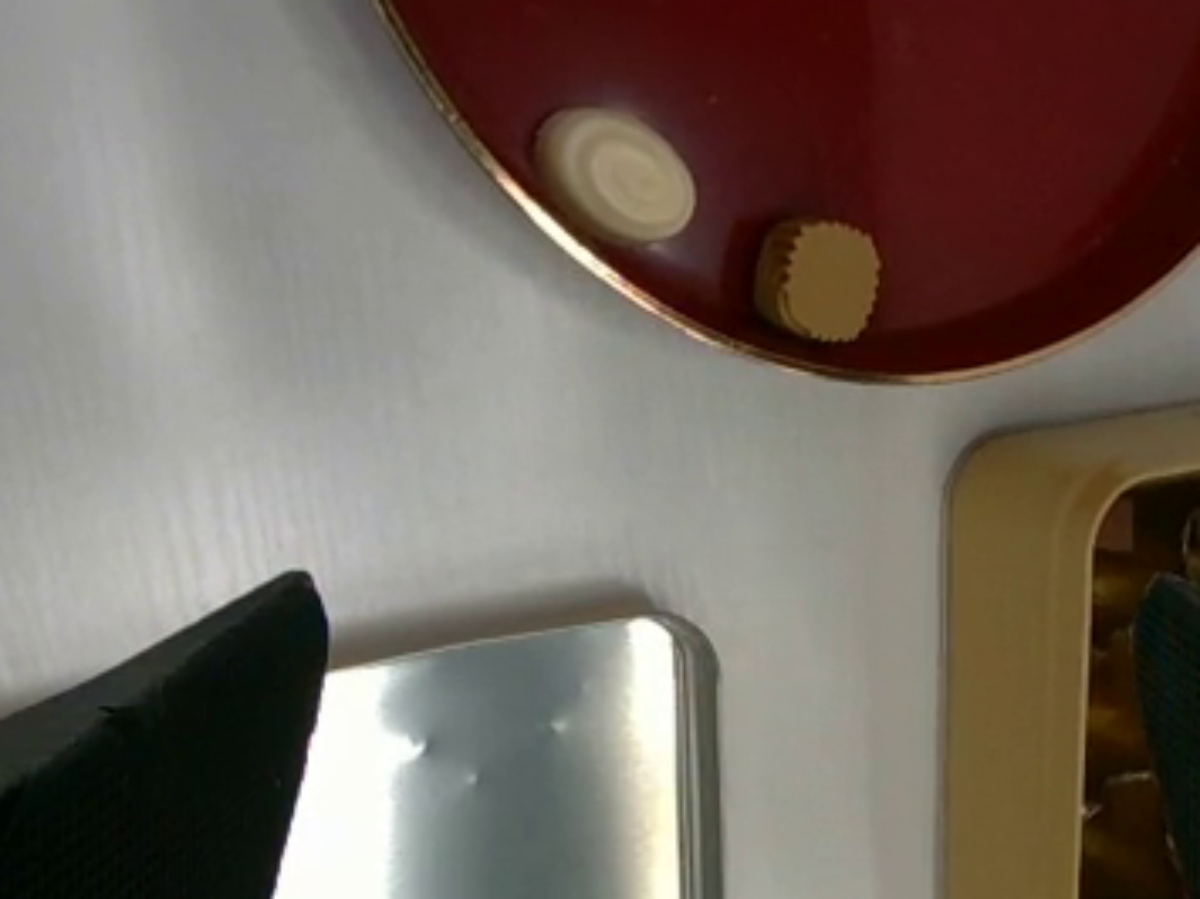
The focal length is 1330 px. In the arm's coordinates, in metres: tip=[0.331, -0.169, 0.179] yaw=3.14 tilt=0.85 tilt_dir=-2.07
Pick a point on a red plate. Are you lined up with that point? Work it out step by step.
Red plate: at (1029, 79)
Where the gripper would land if it went straight down: (371, 424)
Gap right in the image ≈ 0.178 m
Gap up in the image ≈ 0.083 m
Image right, in the arm's axes = (cos(yaw), sin(yaw)) = (cos(3.14), sin(3.14)) = (-1.000, 0.002)
Image up, in the arm's axes = (-sin(yaw), cos(yaw)) = (-0.002, -1.000)
Move = gap right × image right + gap up × image up = 0.178 × (-1.000, 0.002) + 0.083 × (-0.002, -1.000) = (-0.178, -0.083) m
Target = tip + move = (0.331, -0.169) + (-0.178, -0.083) = (0.153, -0.252) m
Distance to move = √((-0.178)² + (-0.083)²) = 0.196 m
Lined up (within 0.02 m)? 0.196 ≥ 0.02, so no
